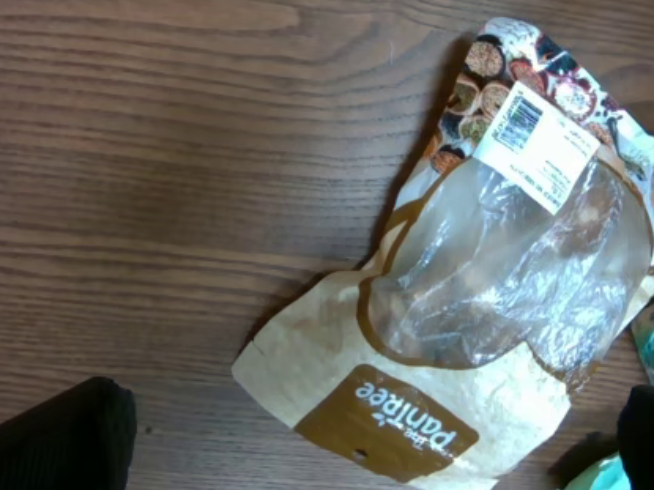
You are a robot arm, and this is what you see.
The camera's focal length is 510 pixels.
Along the gripper's pointing direction, the snack bag @ <421, 364> lies ahead of the fingertips by 104 mm.
The fingertips would draw level with the white barcode sticker @ <536, 147> after a forward move of 143 mm.
Measured left/right from the fingertips, the snack bag @ <421, 364> sits 22 mm right.
With respect to the fingers, the white barcode sticker @ <536, 147> is located on the right.
